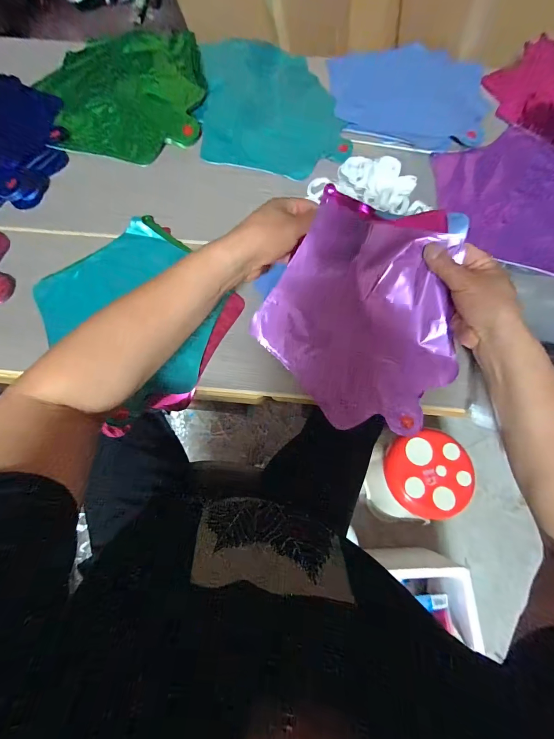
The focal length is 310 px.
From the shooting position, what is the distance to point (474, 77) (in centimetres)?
53.8

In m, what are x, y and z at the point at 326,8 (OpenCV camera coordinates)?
(0.093, -0.669, 0.582)

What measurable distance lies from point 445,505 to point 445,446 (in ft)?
0.49

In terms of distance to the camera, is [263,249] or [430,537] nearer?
[263,249]

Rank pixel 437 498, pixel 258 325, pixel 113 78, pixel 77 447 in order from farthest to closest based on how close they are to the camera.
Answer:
pixel 437 498, pixel 113 78, pixel 258 325, pixel 77 447

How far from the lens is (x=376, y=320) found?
14.32 inches

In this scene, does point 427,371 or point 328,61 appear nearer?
point 427,371

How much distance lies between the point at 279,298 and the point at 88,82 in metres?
0.54

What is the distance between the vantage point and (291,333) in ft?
1.21

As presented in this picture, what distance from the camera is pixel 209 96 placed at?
0.51 meters

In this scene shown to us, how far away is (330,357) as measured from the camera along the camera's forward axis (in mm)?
372

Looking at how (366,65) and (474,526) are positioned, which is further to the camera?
(474,526)

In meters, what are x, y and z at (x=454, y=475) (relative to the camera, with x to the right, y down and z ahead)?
(0.467, 0.280, 0.826)

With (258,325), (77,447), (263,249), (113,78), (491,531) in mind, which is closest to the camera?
(77,447)

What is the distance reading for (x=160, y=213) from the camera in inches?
26.74

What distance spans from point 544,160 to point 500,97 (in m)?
0.14

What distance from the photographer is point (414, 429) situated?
0.36m

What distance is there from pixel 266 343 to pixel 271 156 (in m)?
0.32

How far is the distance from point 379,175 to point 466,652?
53.2 cm

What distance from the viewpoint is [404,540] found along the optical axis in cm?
104.9

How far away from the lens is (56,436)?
24.2cm

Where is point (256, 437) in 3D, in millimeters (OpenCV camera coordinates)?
(-71, 244, 1118)

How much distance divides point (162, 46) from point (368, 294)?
59.6 centimetres
